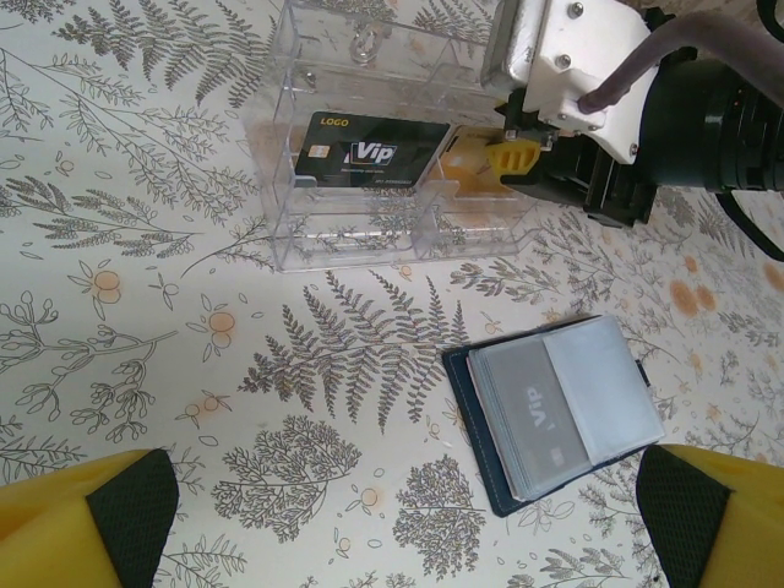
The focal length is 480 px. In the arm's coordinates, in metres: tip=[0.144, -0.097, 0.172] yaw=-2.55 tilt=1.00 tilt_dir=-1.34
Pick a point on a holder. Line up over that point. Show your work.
Holder: pixel (484, 423)
Going straight down, the gripper lands at: (239, 503)
Gap right in the picture ≈ 0.141 m
Gap up in the picture ≈ 0.047 m
Picture right, in the arm's axes = (cos(yaw), sin(yaw)) = (cos(-2.55), sin(-2.55)) = (-0.830, -0.558)
Picture up, in the arm's axes = (-sin(yaw), cos(yaw)) = (0.558, -0.830)
Move = gap right × picture right + gap up × picture up = 0.141 × (-0.830, -0.558) + 0.047 × (0.558, -0.830) = (-0.091, -0.118) m
New position = tip + move = (0.144, -0.097) + (-0.091, -0.118) = (0.053, -0.215) m
Length of the move = √((-0.091)² + (-0.118)²) = 0.149 m
Lined up before the move (within 0.02 m)? 0.149 ≥ 0.02, so no
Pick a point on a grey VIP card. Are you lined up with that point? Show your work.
Grey VIP card: pixel (528, 406)
Going straight down, the gripper lands at: (239, 503)
Gap right in the picture ≈ 0.174 m
Gap up in the picture ≈ 0.060 m
Picture right, in the arm's axes = (cos(yaw), sin(yaw)) = (cos(-2.55), sin(-2.55)) = (-0.830, -0.558)
Picture up, in the arm's axes = (-sin(yaw), cos(yaw)) = (0.558, -0.830)
Move = gap right × picture right + gap up × picture up = 0.174 × (-0.830, -0.558) + 0.060 × (0.558, -0.830) = (-0.111, -0.147) m
New position = tip + move = (0.144, -0.097) + (-0.111, -0.147) = (0.033, -0.244) m
Length of the move = √((-0.111)² + (-0.147)²) = 0.184 m
Lined up (within 0.02 m)? 0.184 ≥ 0.02, so no
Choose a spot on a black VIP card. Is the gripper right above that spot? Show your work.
Black VIP card: pixel (370, 154)
Going straight down, the gripper lands at: (239, 503)
Gap right in the picture ≈ 0.040 m
Gap up in the picture ≈ 0.185 m
Picture right, in the arm's axes = (cos(yaw), sin(yaw)) = (cos(-2.55), sin(-2.55)) = (-0.830, -0.558)
Picture up, in the arm's axes = (-sin(yaw), cos(yaw)) = (0.558, -0.830)
Move = gap right × picture right + gap up × picture up = 0.040 × (-0.830, -0.558) + 0.185 × (0.558, -0.830) = (0.070, -0.176) m
New position = tip + move = (0.144, -0.097) + (0.070, -0.176) = (0.214, -0.273) m
Length of the move = √(0.070² + (-0.176)²) = 0.189 m
Lined up (within 0.02 m)? 0.189 ≥ 0.02, so no
